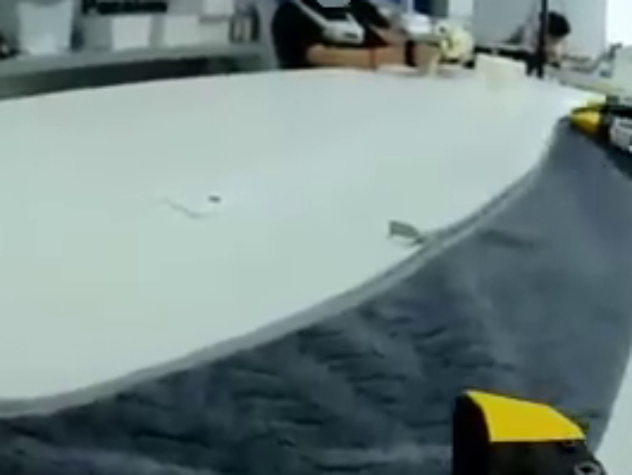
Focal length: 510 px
When you look at this photo, can you tell me which of the two, the point at x=533, y=144 or the point at x=449, y=404, is positioned farther away from the camera that took it?
Answer:
the point at x=533, y=144
When you look at this photo, can you tell me which of the two, the point at x=39, y=87 or the point at x=590, y=115, is positioned farther away from the camera that took it?
Answer:
the point at x=39, y=87
When you look at this photo, can you tell me which of the two, the point at x=311, y=17 or the point at x=378, y=309, is positioned farther away from the camera that took it?
Answer:
the point at x=311, y=17
Checking: how far is the point at x=191, y=337 from my camera right now?
Answer:
25.4 centimetres
dist the point at x=590, y=115 to the point at x=191, y=337?
Answer:
57.3 centimetres
